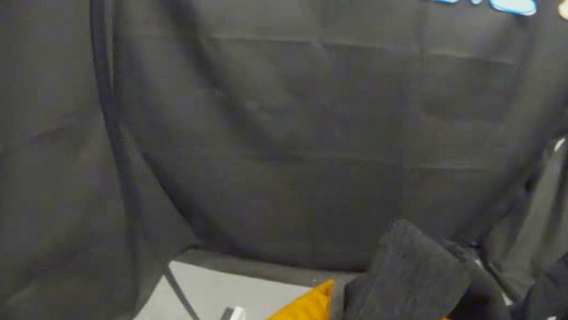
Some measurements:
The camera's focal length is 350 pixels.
The surface at column 366, row 73 is at a depth of 96cm.
Taking the surface at column 515, row 3 as the reference, the surface at column 244, row 296 is farther away by 35cm.
The image puts the surface at column 323, row 154 at a depth of 110cm.
The depth of the surface at column 267, row 196 is 120cm.
Measured in 3D, the distance from the surface at column 243, row 153 to the surface at column 366, row 73 is 49cm.
